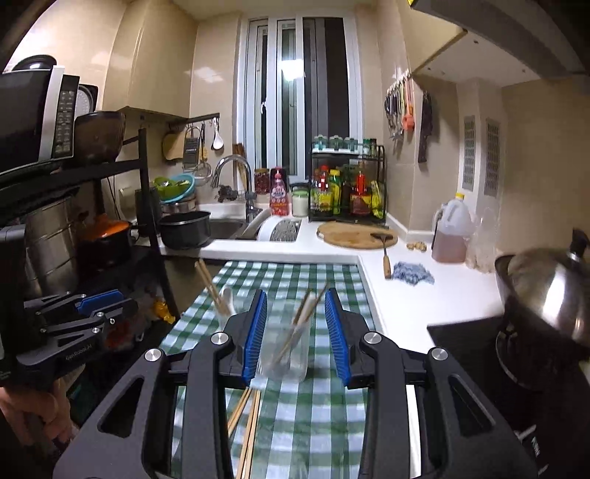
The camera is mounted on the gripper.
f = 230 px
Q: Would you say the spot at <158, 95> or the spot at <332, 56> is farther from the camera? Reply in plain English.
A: Between the spot at <332, 56> and the spot at <158, 95>, the one that lies farther from the camera is the spot at <332, 56>.
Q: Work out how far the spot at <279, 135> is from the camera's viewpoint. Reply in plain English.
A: Relative to the camera, the spot at <279, 135> sits at a depth of 131.4 cm.
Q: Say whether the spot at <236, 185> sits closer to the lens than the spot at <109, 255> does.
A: no
